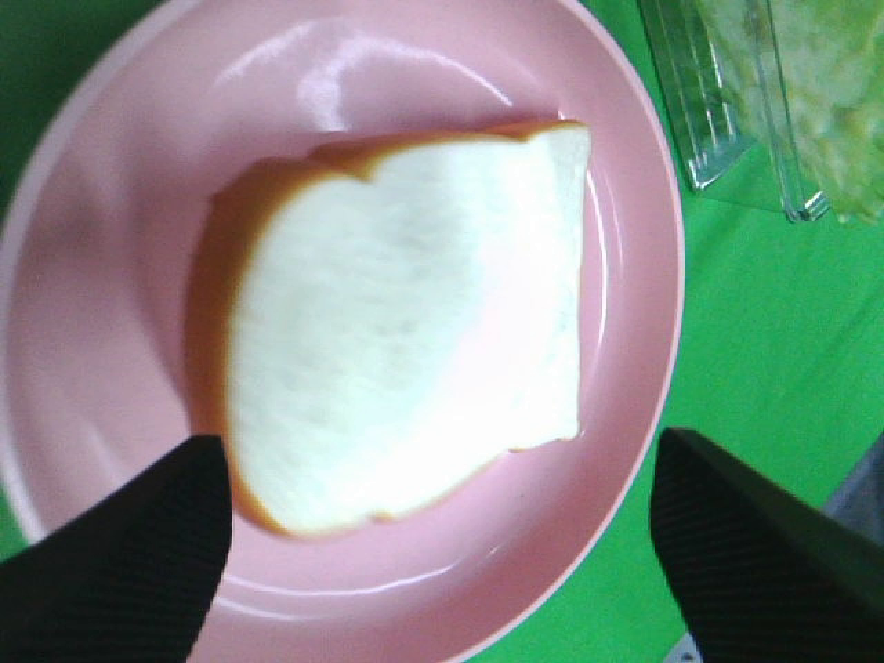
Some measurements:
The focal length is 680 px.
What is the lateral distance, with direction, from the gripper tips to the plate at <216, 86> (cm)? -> left 5 centimeters
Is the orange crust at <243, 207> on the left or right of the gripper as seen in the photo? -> left
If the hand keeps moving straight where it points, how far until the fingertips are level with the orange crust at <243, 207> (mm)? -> approximately 60 millimeters
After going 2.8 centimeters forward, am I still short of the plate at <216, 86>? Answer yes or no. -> yes
